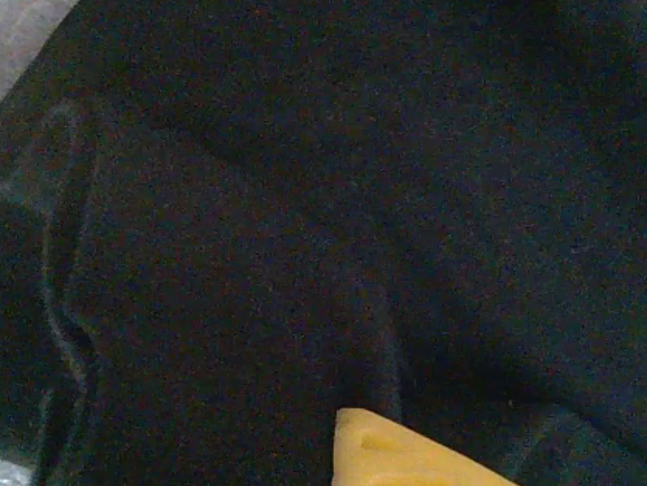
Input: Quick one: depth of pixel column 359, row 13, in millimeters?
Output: 136mm
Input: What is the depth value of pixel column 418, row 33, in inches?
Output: 5in
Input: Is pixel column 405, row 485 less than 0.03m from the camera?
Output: No
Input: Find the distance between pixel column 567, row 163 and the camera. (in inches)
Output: 6in
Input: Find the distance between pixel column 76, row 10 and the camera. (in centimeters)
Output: 11cm
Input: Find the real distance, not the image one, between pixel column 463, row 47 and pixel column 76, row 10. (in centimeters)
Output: 8cm
